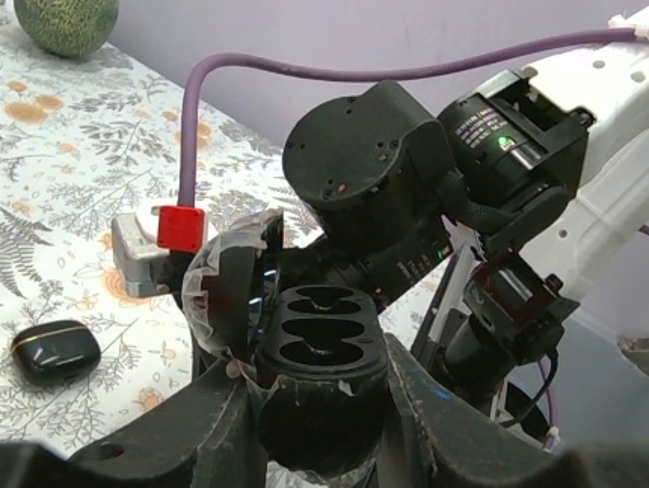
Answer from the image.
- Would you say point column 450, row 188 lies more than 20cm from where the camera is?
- yep
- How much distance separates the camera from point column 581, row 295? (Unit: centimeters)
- approx. 48.5cm
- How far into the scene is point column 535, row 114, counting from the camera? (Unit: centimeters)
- approx. 32.9cm
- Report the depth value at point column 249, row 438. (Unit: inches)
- approx. 3.8in
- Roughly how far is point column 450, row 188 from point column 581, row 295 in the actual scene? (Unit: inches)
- approx. 10.0in
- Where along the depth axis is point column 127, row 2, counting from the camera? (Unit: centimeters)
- approx. 85.8cm
